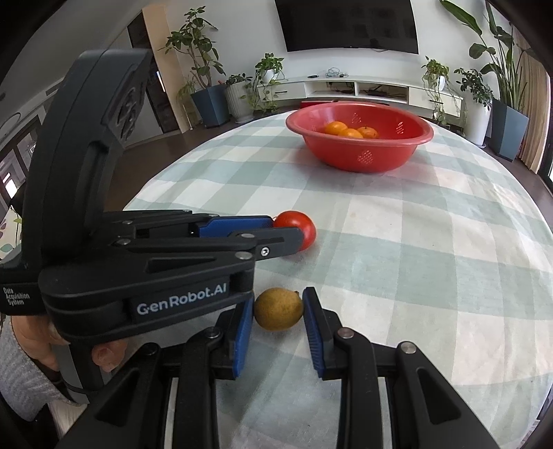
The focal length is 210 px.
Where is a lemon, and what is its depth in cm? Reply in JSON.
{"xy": [278, 309], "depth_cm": 10.7}
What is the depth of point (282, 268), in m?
0.160
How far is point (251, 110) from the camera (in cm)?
204.0
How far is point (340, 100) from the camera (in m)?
1.726
